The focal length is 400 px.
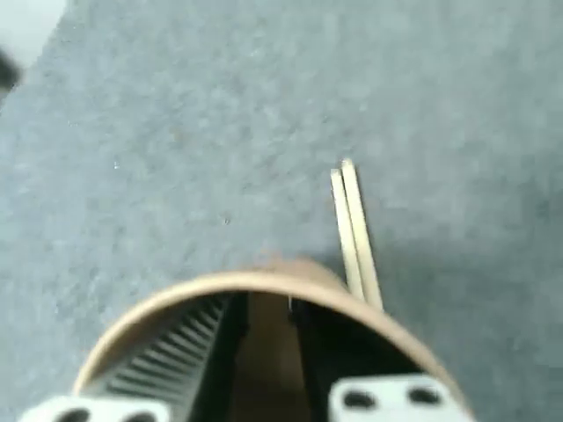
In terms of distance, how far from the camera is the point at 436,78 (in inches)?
6.54

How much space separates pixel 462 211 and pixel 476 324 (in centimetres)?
4.2

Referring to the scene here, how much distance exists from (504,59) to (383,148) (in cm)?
5.9

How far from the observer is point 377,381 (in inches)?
2.97

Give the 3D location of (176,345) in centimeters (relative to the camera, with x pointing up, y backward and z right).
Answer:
(-3.1, -9.2, -2.2)

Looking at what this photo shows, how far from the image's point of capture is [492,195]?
0.152 m

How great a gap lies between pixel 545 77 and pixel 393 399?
144 mm

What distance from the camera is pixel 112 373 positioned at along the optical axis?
83 millimetres

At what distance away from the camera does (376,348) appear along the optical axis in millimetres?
91

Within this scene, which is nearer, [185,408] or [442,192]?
[185,408]

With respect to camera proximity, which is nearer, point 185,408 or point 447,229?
point 185,408

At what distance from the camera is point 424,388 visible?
0.075 metres

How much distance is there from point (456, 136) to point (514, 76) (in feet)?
0.107

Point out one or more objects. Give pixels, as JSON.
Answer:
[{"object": "brown paper cup", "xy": [264, 283]}]

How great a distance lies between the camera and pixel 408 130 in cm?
16.5

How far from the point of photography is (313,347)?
9.2cm

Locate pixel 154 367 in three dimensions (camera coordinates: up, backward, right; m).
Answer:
(-0.034, -0.086, -0.026)
